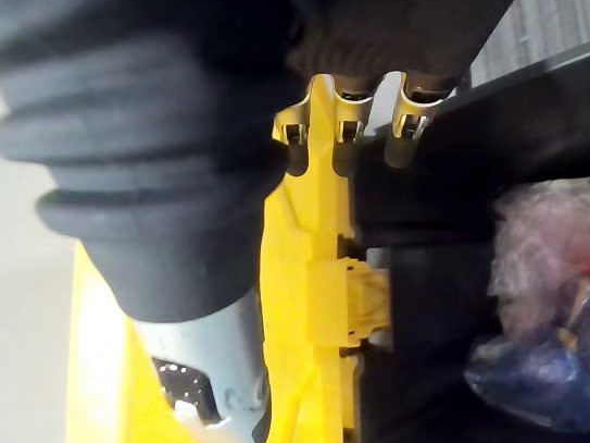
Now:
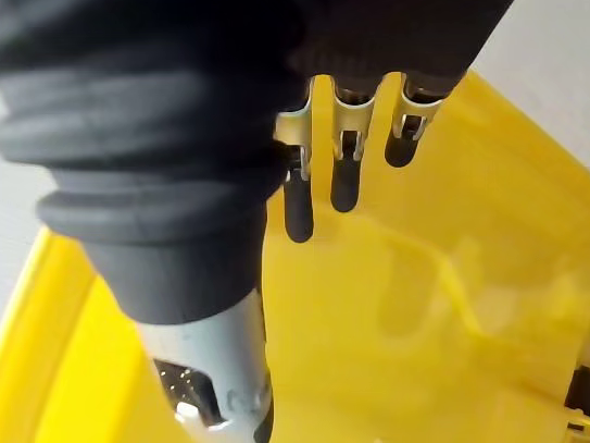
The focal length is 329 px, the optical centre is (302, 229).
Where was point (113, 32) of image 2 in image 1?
on the gripper
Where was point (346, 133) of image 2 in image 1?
on the gripper
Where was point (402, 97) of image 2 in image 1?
on the gripper
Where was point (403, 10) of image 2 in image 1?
on the gripper
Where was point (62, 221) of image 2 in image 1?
on the gripper
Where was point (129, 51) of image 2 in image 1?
on the gripper
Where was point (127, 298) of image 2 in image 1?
on the gripper
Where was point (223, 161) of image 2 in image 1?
on the gripper
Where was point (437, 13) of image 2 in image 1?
on the gripper
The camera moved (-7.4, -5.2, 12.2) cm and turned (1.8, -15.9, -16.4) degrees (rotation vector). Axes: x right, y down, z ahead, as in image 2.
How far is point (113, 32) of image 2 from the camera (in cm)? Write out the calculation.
In image 1: it moves with the camera, so can't triangulate
Depth by eye ≈ 4.1 cm
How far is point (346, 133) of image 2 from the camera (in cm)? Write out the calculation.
In image 1: it moves with the camera, so can't triangulate
Depth by eye ≈ 13.3 cm
